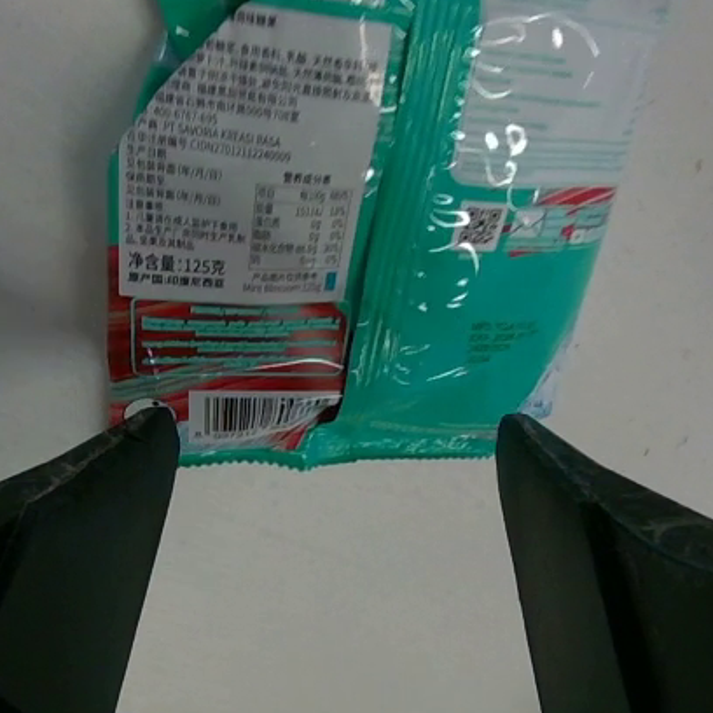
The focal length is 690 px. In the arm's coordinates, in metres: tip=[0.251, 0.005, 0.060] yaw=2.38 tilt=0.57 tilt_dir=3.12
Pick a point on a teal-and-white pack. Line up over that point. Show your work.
Teal-and-white pack: pixel (373, 156)
Where the gripper would land: (298, 380)
Error right in the picture ≈ 0.016 m
Error up in the picture ≈ 0.053 m
Picture right, in the arm's axes = (cos(yaw), sin(yaw)) = (cos(2.38), sin(2.38)) = (-0.724, 0.690)
Picture up, in the arm's axes = (-sin(yaw), cos(yaw)) = (-0.690, -0.724)
Move = error right × picture right + error up × picture up = 0.016 × (-0.724, 0.690) + 0.053 × (-0.690, -0.724) = (-0.048, -0.027) m
Target = tip + move = (0.251, 0.005) + (-0.048, -0.027) = (0.203, -0.022) m
Length of the move = √((-0.048)² + (-0.027)²) = 0.055 m
Already lined up (within 0.02 m)? 0.055 ≥ 0.02, so no
